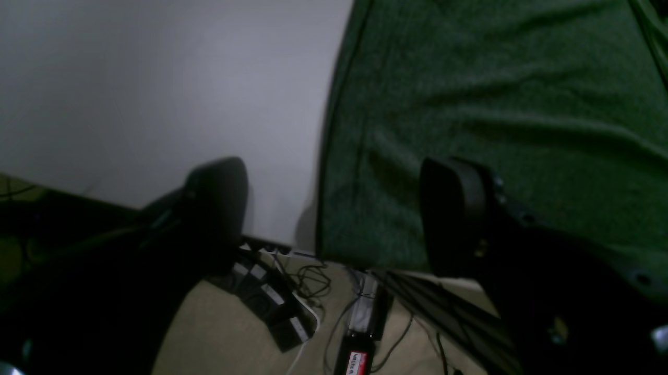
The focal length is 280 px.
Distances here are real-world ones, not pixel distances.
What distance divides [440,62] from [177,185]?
0.15 m

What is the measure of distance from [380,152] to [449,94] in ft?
0.17

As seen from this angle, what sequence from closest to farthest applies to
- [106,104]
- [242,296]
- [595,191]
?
[106,104], [595,191], [242,296]

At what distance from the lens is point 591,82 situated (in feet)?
0.60

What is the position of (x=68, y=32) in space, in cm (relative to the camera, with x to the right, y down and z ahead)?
(-12.0, -7.0, 12.3)

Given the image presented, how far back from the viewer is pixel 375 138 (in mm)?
151

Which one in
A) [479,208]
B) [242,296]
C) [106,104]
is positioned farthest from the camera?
[242,296]

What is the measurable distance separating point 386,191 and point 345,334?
2.786 ft

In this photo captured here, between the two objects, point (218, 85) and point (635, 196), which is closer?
point (218, 85)

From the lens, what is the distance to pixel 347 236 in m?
0.15

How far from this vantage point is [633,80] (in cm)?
18.9

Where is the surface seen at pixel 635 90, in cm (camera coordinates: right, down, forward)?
(20.2, -6.8, 18.8)

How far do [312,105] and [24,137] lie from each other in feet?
0.41

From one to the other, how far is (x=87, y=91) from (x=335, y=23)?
12.0 cm

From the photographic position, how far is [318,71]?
0.14 meters

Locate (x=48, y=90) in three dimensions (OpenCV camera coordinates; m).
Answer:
(-0.126, -0.044, 0.121)

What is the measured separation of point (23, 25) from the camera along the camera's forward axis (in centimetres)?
11.9

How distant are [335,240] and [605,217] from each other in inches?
6.99

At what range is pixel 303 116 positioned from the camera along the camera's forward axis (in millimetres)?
144

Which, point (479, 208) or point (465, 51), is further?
point (465, 51)

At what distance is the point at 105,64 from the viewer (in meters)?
0.13

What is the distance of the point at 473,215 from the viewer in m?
0.07

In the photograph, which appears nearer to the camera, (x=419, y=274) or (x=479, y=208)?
(x=479, y=208)
